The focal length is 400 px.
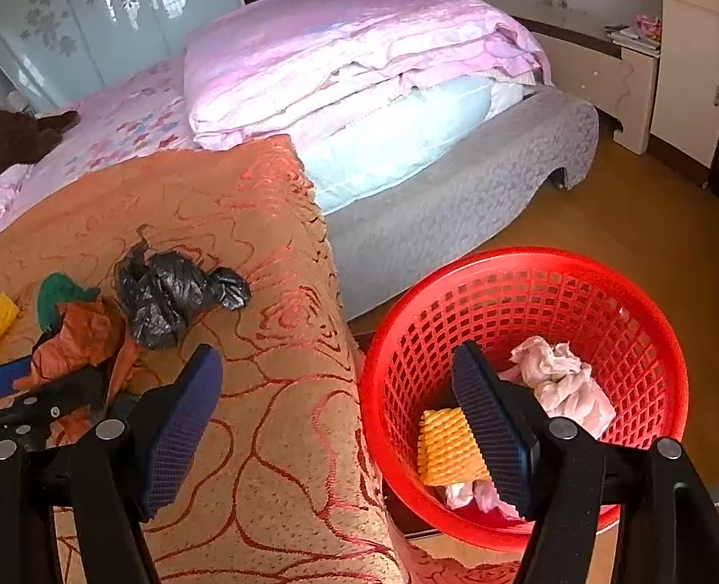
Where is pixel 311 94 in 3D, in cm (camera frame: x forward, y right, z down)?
(70.1, -9.0, -38.1)

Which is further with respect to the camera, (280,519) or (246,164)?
(246,164)

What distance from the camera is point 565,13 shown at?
1.28 m

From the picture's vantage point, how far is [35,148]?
1.11 metres

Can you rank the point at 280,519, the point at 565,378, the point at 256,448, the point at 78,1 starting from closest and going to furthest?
the point at 280,519 → the point at 256,448 → the point at 565,378 → the point at 78,1

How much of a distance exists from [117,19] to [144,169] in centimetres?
340.0

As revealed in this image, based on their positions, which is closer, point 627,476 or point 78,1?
point 627,476

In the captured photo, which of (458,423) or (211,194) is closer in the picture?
(458,423)

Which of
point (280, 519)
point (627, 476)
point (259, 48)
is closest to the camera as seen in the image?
point (627, 476)

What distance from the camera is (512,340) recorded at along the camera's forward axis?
1.085 ft

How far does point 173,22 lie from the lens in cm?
260.7

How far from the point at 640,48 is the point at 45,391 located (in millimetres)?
1570

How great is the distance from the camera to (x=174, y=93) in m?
1.11

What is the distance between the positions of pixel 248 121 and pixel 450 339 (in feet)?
1.89

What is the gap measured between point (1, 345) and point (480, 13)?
1.06 meters

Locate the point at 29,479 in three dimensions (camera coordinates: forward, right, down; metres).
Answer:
(0.056, -0.068, 0.043)

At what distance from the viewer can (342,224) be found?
810 mm

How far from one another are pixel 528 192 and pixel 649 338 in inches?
33.16

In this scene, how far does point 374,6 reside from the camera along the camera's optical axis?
89.8 cm

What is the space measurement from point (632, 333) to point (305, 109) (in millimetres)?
678

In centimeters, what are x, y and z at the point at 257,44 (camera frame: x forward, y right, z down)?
(78.3, -23.6, -57.6)

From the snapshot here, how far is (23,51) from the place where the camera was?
2030mm

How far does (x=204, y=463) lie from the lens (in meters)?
0.17
